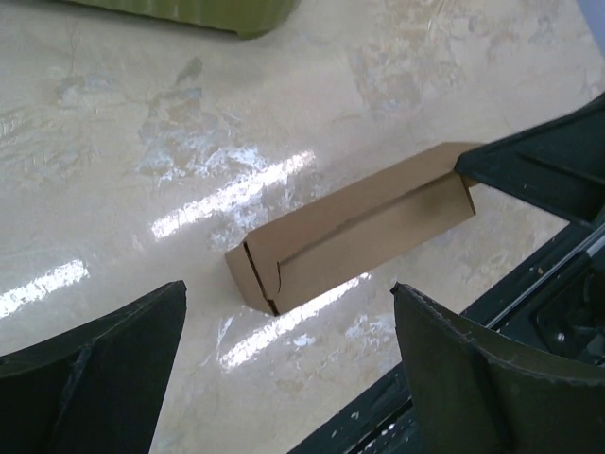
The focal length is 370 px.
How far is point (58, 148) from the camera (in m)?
0.279
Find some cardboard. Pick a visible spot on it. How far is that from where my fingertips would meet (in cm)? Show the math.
Where the fingertips would meet: pixel (288, 291), depth ≈ 14.8 cm
Cardboard: pixel (326, 226), depth ≈ 21.9 cm
Forward = object depth - fingertip depth = 21.9 - 14.8 = 7.1 cm
Right of the fingertips ≈ 1.9 cm
Down from the fingertips ≈ -2.7 cm
Distance = √(forward² + right² + down²) = √(7.1² + 1.9² + (-2.7)²) = 7.8 cm
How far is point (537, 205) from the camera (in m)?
0.204
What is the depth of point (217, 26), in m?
0.306
